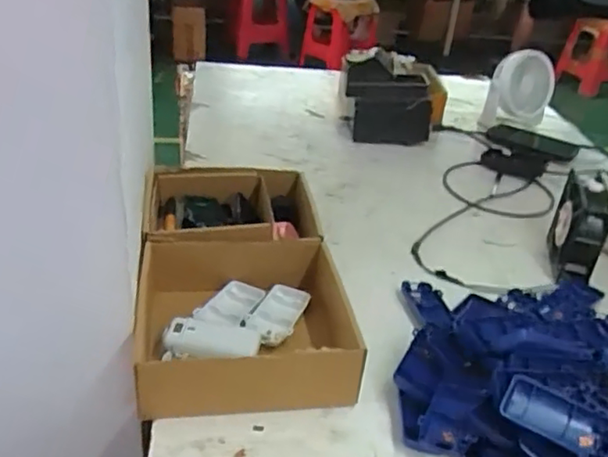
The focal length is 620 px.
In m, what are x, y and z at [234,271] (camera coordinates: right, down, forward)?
(-0.081, 0.050, 0.720)

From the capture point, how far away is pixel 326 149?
1112 millimetres

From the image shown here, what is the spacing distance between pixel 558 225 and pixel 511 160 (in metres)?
0.271

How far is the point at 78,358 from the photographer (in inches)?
23.84

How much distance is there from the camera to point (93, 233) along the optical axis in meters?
0.553

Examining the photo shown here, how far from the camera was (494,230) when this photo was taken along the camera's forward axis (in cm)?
92.9

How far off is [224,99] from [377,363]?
785mm

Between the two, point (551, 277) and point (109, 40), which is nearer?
point (109, 40)

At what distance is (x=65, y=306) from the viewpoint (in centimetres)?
58.9

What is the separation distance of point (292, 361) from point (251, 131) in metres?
0.662

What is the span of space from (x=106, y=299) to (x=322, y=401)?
0.225 m

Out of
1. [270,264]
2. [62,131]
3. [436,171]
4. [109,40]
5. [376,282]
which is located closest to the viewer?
[109,40]

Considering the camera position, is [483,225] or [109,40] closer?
[109,40]

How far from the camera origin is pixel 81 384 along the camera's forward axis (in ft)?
2.002

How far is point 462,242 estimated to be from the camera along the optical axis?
0.891 m

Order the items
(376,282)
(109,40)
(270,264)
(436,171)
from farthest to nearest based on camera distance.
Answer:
(436,171) → (376,282) → (270,264) → (109,40)

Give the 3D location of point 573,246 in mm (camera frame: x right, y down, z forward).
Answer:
(344, 23, 797)

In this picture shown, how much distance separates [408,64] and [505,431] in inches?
39.48

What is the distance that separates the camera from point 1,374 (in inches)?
23.73

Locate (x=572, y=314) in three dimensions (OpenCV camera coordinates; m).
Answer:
(0.304, 0.098, 0.706)

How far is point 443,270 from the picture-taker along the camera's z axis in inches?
31.70

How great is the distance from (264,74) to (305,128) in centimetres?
29.4

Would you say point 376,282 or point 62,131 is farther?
point 376,282
